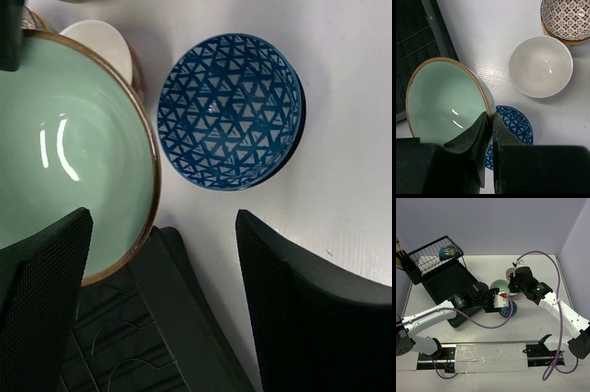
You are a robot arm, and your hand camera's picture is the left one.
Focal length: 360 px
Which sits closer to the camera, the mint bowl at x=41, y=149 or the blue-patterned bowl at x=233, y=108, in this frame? the mint bowl
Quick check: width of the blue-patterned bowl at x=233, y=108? 116 mm
